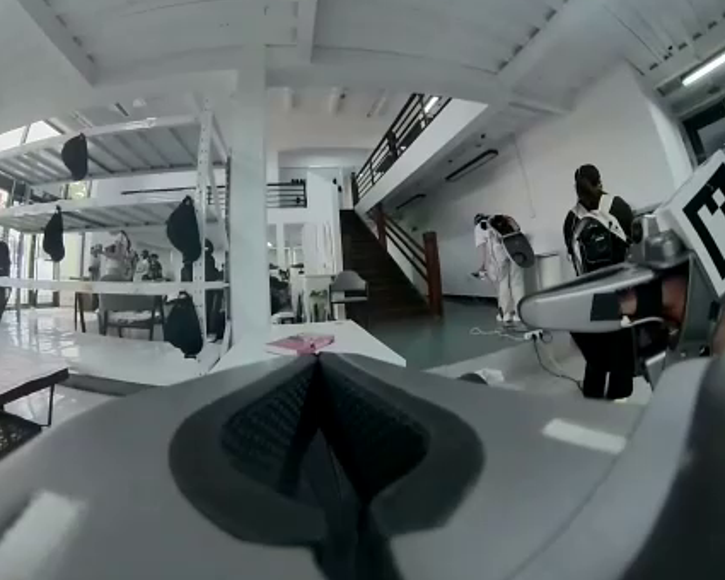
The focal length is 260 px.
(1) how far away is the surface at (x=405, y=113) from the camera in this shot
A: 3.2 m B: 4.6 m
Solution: B: 4.6 m
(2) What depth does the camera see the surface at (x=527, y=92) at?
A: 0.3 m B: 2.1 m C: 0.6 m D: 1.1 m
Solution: B: 2.1 m
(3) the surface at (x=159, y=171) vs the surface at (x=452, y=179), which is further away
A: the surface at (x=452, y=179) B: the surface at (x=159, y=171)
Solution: A: the surface at (x=452, y=179)
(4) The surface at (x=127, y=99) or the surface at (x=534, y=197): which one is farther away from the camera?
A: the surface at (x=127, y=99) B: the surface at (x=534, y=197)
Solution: B: the surface at (x=534, y=197)
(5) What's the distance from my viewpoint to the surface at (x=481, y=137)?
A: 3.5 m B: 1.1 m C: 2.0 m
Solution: A: 3.5 m
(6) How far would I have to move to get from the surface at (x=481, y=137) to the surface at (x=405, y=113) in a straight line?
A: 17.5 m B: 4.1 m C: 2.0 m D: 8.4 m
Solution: C: 2.0 m
